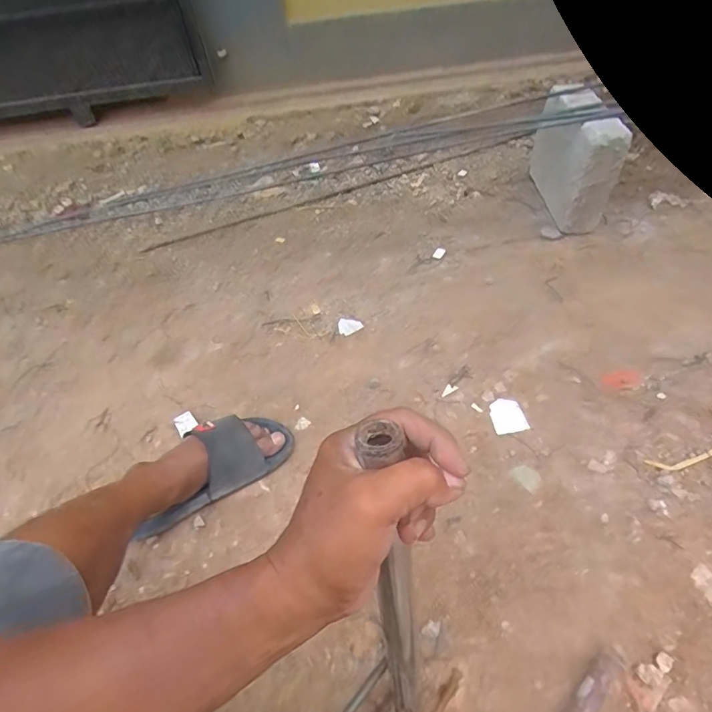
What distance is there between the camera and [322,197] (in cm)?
119.8

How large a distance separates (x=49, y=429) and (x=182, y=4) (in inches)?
42.19

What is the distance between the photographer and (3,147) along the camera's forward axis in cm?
140.2

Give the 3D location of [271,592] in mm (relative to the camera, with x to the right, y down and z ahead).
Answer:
(-41, 114, 233)

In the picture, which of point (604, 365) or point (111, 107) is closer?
point (604, 365)

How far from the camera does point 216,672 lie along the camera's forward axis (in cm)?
22.6

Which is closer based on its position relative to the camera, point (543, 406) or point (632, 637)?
point (632, 637)

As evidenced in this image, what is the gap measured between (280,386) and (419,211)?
562 millimetres

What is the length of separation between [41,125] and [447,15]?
3.986ft

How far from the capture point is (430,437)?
0.260 meters

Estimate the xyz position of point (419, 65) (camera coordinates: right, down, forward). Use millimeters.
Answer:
(193, -889, 1471)

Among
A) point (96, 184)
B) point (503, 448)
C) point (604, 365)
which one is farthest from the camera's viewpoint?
point (96, 184)

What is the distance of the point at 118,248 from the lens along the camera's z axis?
1.117 meters

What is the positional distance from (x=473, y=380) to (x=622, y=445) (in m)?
0.230

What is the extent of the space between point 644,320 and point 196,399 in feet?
2.543

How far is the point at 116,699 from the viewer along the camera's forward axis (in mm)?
215

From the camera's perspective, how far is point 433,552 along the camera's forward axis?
61.5cm

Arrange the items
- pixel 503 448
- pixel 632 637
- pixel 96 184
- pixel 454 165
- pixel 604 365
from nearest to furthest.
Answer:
pixel 632 637 → pixel 503 448 → pixel 604 365 → pixel 454 165 → pixel 96 184

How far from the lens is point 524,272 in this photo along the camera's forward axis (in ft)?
3.064

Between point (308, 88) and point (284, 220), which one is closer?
point (284, 220)

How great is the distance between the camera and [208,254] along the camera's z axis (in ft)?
3.490

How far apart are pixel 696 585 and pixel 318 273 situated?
78.7 cm

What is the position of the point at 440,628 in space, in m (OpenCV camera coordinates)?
(0.096, 0.311, 0.549)
